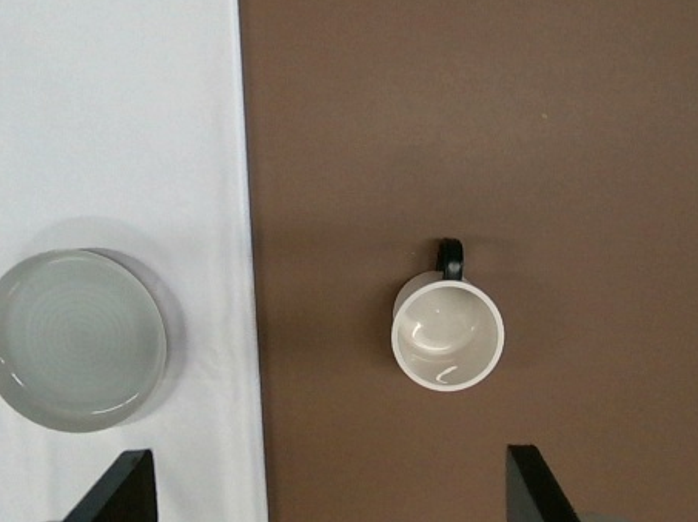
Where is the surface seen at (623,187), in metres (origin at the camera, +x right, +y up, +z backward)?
(0.262, 0.071, -0.557)

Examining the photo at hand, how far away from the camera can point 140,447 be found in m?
0.621

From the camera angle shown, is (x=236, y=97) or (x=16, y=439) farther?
(x=16, y=439)

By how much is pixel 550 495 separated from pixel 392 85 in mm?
485

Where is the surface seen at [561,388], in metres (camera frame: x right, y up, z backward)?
(0.211, -0.127, -0.588)

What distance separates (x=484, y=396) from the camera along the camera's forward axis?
23.39 inches

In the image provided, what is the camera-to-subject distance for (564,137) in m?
0.554

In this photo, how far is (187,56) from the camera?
1.850ft

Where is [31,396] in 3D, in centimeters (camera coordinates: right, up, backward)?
(-31.7, -13.5, -60.9)

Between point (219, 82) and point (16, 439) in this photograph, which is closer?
point (219, 82)

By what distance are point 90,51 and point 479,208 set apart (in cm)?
40.2

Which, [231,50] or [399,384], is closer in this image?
[231,50]

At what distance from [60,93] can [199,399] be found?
1.079 ft

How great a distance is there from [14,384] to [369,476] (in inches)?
14.44

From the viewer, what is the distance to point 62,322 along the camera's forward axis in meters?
0.600

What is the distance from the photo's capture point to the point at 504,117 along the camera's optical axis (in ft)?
1.819

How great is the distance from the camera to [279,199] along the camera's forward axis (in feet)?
1.897

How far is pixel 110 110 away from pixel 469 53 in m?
0.347

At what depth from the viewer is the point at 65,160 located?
1.919ft

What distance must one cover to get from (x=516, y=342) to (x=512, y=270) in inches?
2.85

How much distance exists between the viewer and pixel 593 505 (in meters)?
0.602
